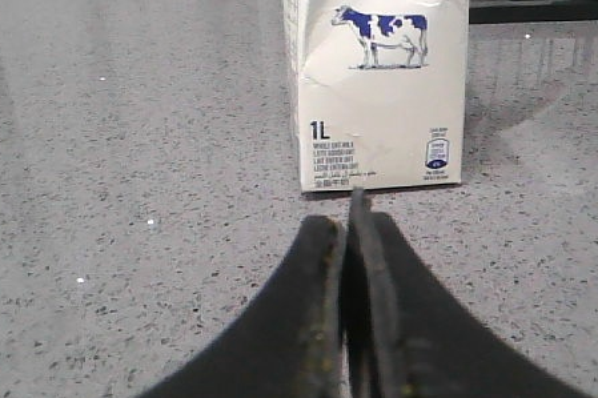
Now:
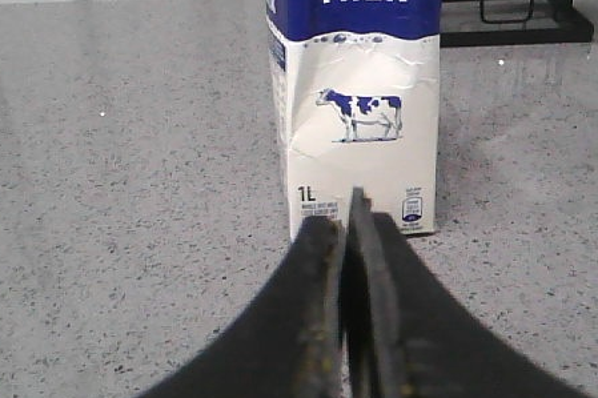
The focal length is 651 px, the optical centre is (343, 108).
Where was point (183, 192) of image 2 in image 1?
[184, 146]
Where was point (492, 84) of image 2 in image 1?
[518, 54]
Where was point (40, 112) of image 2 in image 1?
[37, 77]
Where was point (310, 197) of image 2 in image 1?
[324, 135]
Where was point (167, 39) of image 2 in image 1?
[175, 17]
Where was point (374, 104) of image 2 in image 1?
[397, 24]
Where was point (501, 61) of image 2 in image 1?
[527, 35]
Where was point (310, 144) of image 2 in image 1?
[325, 71]
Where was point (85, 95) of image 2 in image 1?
[86, 63]
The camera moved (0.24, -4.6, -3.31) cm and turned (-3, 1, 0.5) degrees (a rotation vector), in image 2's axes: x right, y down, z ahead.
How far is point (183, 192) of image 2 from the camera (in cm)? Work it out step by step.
In image 1: (184, 146)
Lens distortion: small
With the camera's turn undone = (184, 146) rotated by (3, -1, -0.5) degrees = (172, 113)
Disparity in y = 113 - 192 = -79 px
Pixels from centre = 113 - 108 = 5 px
Depth = (focal length * move down - pixels from centre * move ahead) / disparity = (651 * (-4.6) - 5 * (-3.31)) / (-79) = (-2994.6 - (-16.55)) / (-79) = -2978.05 / (-79) = 37.7 cm
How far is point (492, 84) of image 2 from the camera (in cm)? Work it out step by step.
In image 1: (518, 54)
Lens distortion: small
With the camera's turn undone = (518, 54) rotated by (3, -1, -0.5) degrees = (506, 18)
Disparity in y = 18 - 84 = -66 px
Pixels from centre = 18 - 108 = -90 px
Depth = (focal length * move down - pixels from centre * move ahead) / disparity = (651 * (-4.6) - (-90) * (-3.31)) / (-66) = (-2994.6 - 297.9) / (-66) = -3292.5 / (-66) = 49.9 cm
